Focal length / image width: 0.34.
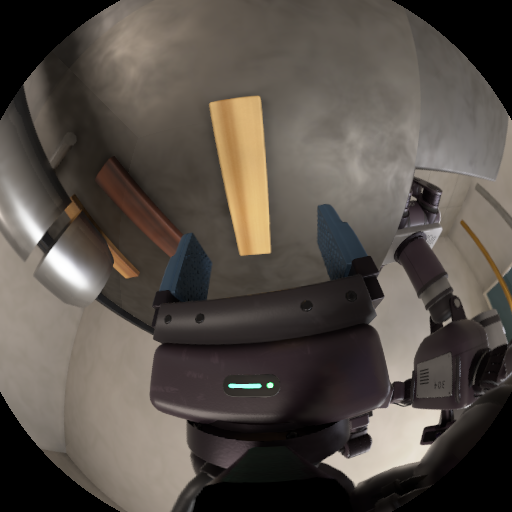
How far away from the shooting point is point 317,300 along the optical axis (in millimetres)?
61

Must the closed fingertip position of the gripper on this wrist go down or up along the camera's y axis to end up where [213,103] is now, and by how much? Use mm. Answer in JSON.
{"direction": "up", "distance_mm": 129}

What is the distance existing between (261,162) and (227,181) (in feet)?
0.14

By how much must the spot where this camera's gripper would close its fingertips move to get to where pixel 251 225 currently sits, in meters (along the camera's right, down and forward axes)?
(-0.008, -0.027, 0.102)

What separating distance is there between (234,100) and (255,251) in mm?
208

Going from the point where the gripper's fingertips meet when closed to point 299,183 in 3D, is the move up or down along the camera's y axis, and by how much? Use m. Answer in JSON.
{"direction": "up", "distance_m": 0.076}

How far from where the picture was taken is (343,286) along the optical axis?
0.06m

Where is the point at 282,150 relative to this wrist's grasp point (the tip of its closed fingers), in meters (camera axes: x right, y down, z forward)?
(0.028, -0.103, 0.038)

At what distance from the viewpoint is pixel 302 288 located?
0.215 ft

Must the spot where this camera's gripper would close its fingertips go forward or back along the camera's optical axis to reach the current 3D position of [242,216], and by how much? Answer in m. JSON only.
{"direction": "forward", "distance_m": 0.091}

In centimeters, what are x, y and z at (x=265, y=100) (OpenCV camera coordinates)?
(0.9, -15.5, 12.5)

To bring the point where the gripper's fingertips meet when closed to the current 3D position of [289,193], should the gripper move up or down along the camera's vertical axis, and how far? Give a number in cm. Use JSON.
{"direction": "up", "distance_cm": 6.6}

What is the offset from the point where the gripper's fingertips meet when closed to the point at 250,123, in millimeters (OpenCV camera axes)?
(-7, -114, 5)

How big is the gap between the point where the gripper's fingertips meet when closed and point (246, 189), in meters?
0.09

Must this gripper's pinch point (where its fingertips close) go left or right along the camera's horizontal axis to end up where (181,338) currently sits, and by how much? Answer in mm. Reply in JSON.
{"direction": "left", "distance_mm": 32}

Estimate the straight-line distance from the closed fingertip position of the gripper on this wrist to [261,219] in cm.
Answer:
10.1

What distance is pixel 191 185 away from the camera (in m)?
0.20

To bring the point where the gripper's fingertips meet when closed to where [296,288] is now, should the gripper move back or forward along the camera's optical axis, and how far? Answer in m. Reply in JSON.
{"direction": "back", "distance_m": 0.064}

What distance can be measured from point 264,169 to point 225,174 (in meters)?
0.04

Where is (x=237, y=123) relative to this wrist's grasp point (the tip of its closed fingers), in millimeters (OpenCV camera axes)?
(-19, -114, 4)
